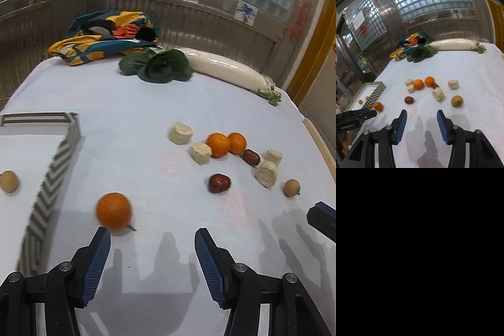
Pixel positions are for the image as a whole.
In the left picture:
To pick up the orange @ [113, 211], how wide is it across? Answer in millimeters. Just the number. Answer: 29
